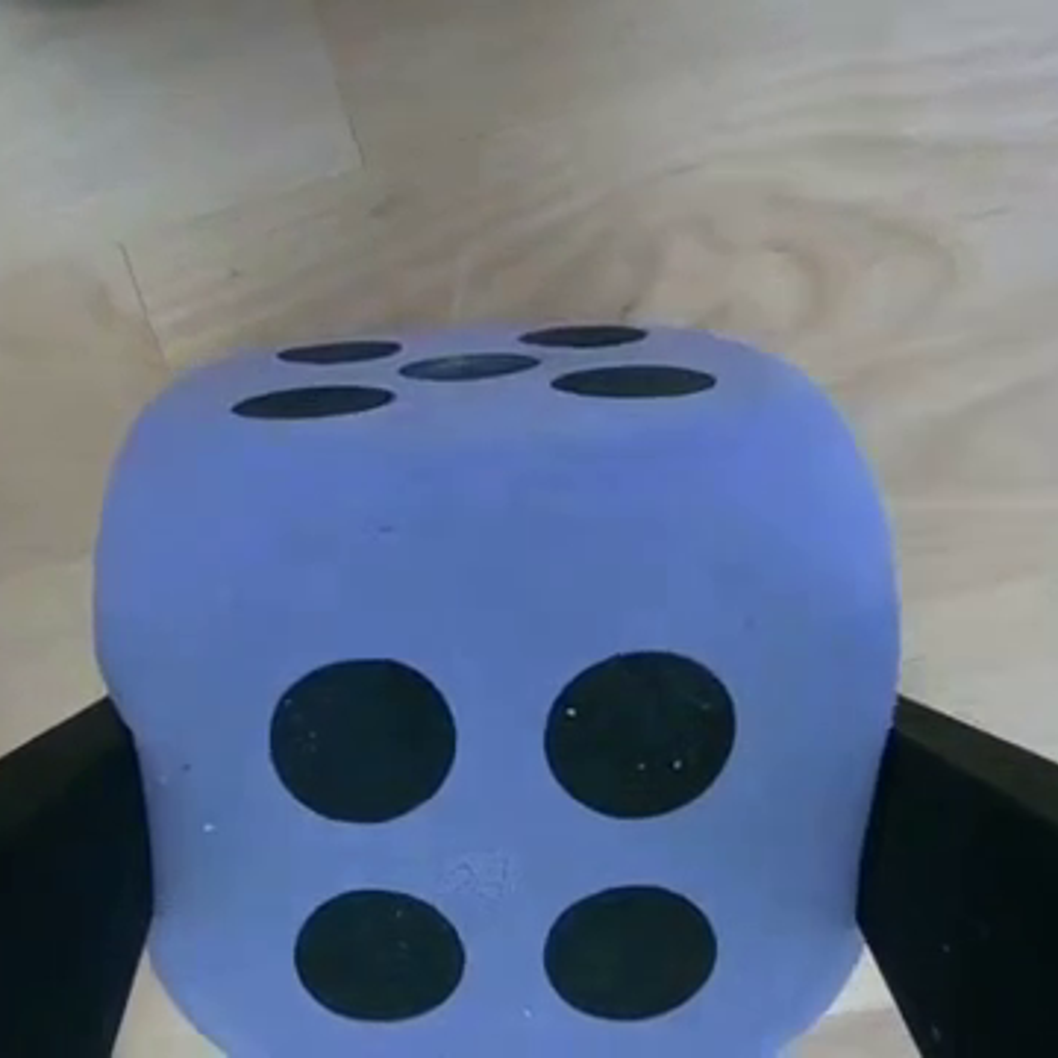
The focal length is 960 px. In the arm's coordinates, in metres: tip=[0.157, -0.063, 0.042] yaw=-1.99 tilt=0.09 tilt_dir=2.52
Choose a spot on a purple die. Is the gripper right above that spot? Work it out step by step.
Purple die: at (495, 706)
Where the gripper would land: (480, 704)
Gap right in the image ≈ 0.000 m
Gap up in the image ≈ 0.017 m
Image right, in the arm's axes = (cos(yaw), sin(yaw)) = (cos(-1.99), sin(-1.99)) = (-0.407, -0.913)
Image up, in the arm's axes = (-sin(yaw), cos(yaw)) = (0.913, -0.407)
Move = gap right × image right + gap up × image up = 0.000 × (-0.407, -0.913) + 0.017 × (0.913, -0.407) = (0.016, -0.007) m
Target = tip + move = (0.157, -0.063) + (0.016, -0.007) = (0.173, -0.070) m
Distance to move = √(0.016² + (-0.007)²) = 0.017 m
Lined up (within 0.02 m)? 0.017 < 0.02, so yes
